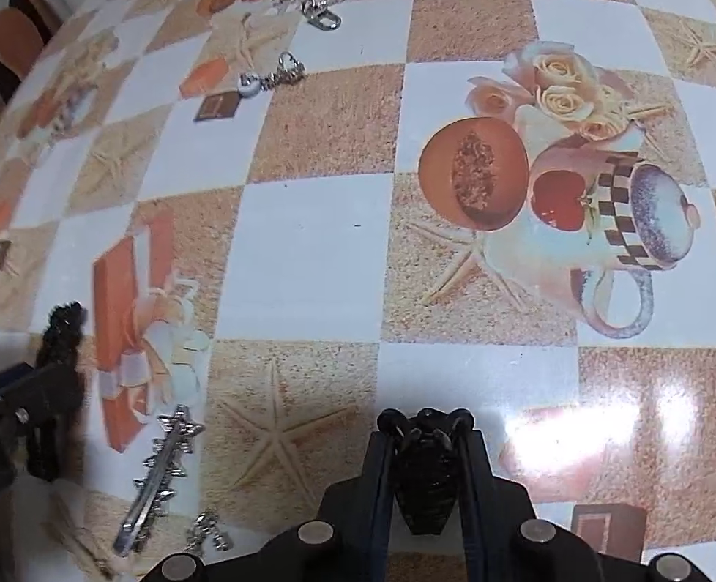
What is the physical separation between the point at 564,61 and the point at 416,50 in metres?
0.07

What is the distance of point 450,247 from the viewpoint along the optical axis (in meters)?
0.15

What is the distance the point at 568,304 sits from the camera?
13.4 centimetres

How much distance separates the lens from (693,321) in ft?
0.40

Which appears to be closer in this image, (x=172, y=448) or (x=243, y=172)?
(x=172, y=448)

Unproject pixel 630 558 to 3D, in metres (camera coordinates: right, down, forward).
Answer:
(0.081, 0.081, 0.100)

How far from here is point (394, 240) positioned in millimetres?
157

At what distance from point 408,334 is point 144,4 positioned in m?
0.37

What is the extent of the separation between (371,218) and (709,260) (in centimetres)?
12.6

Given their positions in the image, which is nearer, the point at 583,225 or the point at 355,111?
the point at 583,225

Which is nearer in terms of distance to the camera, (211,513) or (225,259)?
(211,513)

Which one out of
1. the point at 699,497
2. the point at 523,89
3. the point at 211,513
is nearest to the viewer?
the point at 699,497

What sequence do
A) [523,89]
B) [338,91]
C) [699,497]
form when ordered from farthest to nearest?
[338,91]
[523,89]
[699,497]

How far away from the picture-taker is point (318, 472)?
0.442ft

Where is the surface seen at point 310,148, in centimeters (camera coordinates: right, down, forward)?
(-2.1, -6.0, 18.2)

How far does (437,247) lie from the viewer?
0.15 m

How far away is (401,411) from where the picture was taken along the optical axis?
13.5 cm

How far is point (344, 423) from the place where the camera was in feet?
0.45

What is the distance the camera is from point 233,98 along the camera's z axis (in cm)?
20.9

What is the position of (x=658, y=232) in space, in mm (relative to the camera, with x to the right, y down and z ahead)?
(106, -24, 134)

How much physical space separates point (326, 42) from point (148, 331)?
16.3cm

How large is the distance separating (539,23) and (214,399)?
22.4 cm

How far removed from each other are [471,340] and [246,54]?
19.8 centimetres
